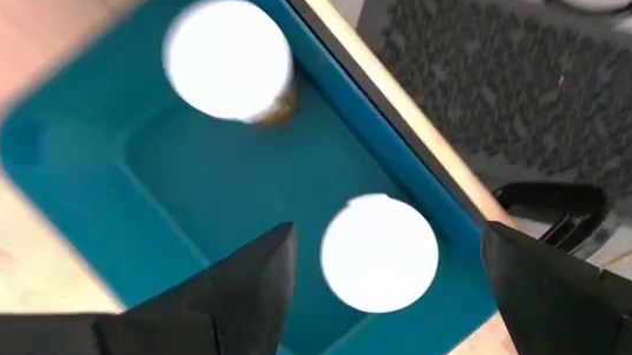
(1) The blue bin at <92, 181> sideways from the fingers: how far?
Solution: left 13.5 cm
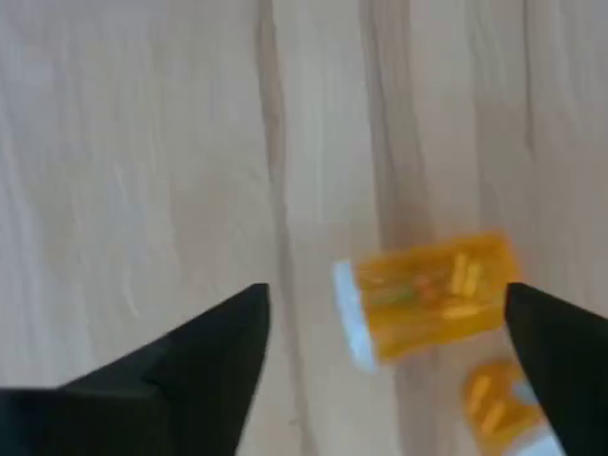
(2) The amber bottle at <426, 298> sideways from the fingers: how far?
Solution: right 2.0 cm
